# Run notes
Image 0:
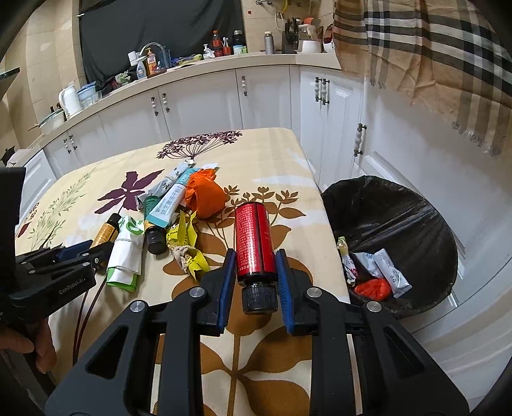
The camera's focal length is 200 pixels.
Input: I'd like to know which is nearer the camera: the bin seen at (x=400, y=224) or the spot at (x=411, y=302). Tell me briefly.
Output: Pretty sure it's the spot at (x=411, y=302).
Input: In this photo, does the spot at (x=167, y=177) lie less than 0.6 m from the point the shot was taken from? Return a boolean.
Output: True
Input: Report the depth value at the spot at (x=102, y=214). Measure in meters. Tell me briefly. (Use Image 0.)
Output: Maybe 0.227 m.
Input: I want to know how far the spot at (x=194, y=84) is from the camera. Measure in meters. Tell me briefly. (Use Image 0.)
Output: That's 0.866 m.
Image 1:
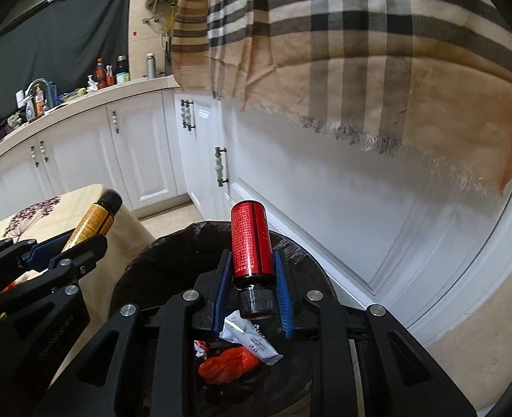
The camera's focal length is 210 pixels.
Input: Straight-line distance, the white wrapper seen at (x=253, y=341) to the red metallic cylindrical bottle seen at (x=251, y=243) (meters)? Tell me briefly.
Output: Just about 0.211 m.
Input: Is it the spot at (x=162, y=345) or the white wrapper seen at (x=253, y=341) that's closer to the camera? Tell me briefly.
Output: That's the spot at (x=162, y=345).
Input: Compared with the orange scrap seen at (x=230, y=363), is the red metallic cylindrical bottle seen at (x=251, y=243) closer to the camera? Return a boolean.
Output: True
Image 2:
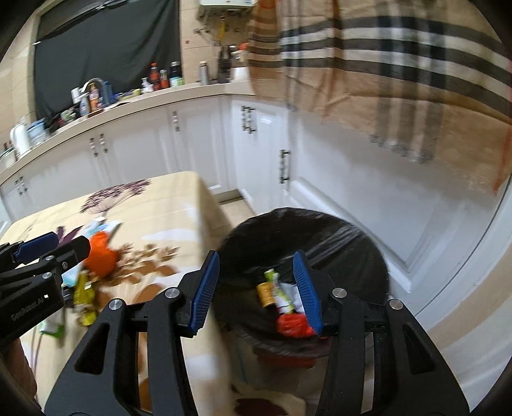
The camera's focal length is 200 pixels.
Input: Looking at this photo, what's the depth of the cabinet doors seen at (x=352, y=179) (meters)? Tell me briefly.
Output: It's about 0.388 m away.
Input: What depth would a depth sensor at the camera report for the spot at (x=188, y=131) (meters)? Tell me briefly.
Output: Estimated at 0.998 m.
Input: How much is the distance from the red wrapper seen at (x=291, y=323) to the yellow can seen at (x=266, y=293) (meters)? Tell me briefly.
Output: approx 0.077 m
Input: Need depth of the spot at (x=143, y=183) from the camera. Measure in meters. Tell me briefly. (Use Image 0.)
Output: 0.274 m or so.
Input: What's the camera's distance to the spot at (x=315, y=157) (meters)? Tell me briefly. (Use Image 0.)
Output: 1.009 m.
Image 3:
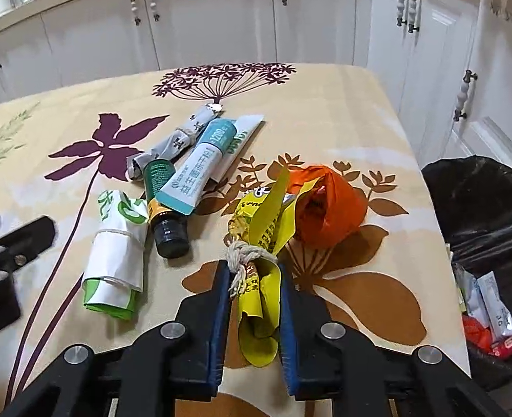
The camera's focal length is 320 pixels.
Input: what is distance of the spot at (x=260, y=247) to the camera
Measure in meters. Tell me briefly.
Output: 0.124 m from the camera.
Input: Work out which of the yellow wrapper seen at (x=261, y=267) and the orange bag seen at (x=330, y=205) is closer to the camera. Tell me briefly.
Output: Looks like the yellow wrapper.
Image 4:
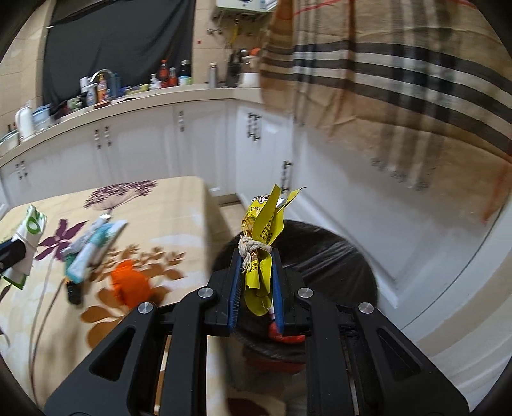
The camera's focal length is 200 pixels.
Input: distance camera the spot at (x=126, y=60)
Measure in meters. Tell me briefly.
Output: Depth: 0.975 m.
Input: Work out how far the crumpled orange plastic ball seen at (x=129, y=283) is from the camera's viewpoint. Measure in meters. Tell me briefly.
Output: Close to 0.137 m.
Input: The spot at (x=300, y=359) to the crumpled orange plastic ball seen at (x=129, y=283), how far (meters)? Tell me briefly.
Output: Estimated: 0.205 m.
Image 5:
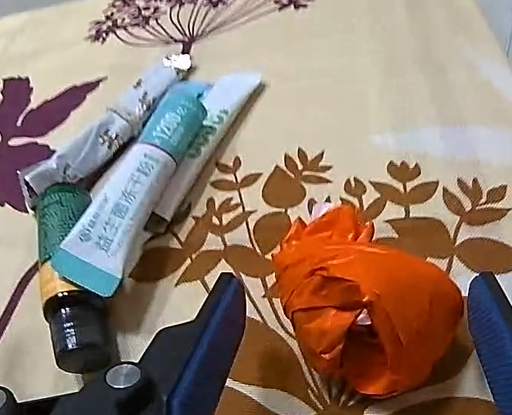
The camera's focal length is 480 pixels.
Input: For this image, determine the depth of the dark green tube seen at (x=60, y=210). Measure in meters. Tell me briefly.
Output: It's about 0.165 m away.
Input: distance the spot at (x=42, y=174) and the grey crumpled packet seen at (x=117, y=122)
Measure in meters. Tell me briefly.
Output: 0.047 m
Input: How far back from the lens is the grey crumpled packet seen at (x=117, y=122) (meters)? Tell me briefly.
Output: Maybe 0.212 m.
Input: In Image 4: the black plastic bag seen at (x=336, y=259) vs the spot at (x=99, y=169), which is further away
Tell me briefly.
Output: The spot at (x=99, y=169), I'd say.
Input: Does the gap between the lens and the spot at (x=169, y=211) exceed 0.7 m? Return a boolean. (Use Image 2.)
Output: False
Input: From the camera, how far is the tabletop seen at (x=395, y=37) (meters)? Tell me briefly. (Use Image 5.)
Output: I'd estimate 0.237 m.
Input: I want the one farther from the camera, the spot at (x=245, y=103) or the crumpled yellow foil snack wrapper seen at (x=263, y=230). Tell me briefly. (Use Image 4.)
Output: Looks like the spot at (x=245, y=103).
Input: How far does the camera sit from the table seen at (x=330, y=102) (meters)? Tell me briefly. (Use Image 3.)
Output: About 0.288 m.
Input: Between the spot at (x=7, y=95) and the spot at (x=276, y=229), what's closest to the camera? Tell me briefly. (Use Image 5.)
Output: The spot at (x=276, y=229), it seems.
